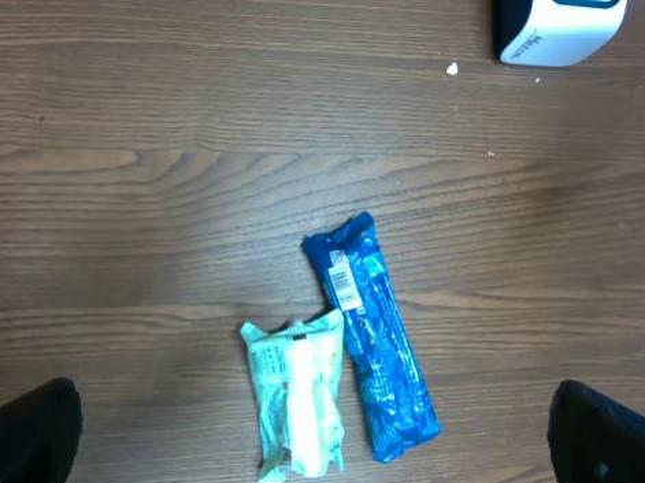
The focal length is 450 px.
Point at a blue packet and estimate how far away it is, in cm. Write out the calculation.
Position in the image: (344, 253)
Endpoints: (336, 230), (409, 446)
Apparent size = sqrt((409 - 336)^2 + (446 - 230)^2) = 228 px
Physical size ≈ 18.4 cm
Distance from the camera = focal length * physical size / apparent size = 450 * 18.4 / 228 = 36.3 cm
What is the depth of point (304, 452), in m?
0.328
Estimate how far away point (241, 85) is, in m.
0.369
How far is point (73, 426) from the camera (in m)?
0.094
